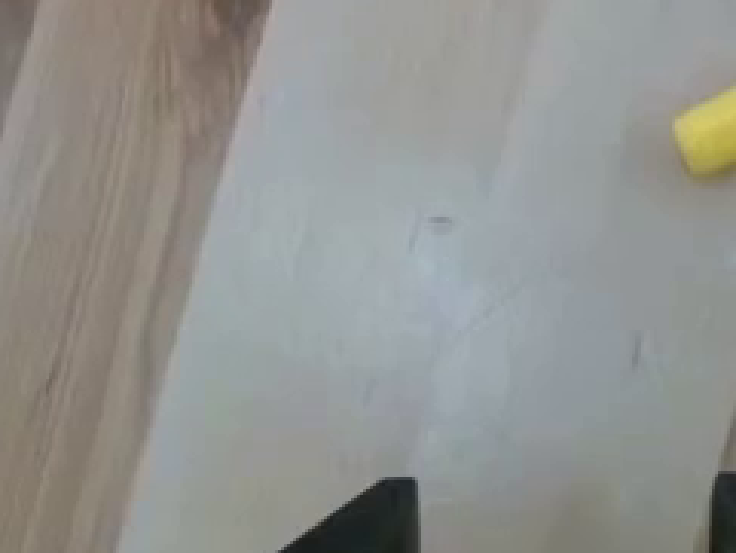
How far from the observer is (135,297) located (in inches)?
6.71

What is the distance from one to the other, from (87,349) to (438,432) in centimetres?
6.3

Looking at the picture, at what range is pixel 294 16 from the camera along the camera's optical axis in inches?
6.58

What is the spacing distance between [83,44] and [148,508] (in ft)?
0.26

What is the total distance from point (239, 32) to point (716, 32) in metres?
0.08

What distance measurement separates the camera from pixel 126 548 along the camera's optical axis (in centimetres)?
16.5

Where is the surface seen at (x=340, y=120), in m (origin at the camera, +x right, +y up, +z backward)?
(-0.004, 0.025, -0.162)

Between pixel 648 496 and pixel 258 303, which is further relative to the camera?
pixel 258 303

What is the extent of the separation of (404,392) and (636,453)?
0.04 m

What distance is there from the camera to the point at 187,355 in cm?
16.6

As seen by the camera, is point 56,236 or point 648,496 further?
point 56,236

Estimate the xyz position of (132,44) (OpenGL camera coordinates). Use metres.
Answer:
(-0.039, 0.039, -0.177)

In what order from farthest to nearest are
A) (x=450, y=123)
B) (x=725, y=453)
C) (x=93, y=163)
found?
(x=93, y=163) → (x=450, y=123) → (x=725, y=453)

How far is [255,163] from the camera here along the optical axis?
0.546 feet

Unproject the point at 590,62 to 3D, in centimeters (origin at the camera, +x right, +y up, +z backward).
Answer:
(3.4, 3.2, -15.0)

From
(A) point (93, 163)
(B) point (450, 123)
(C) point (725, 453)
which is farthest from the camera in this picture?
(A) point (93, 163)

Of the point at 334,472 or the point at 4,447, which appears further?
the point at 4,447

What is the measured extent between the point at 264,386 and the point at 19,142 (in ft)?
0.21

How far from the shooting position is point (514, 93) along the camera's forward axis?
0.15 meters

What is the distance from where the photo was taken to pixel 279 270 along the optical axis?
16.2cm

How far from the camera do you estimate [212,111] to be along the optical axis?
0.17m

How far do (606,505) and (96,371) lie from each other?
88mm

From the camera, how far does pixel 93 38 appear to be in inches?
7.07
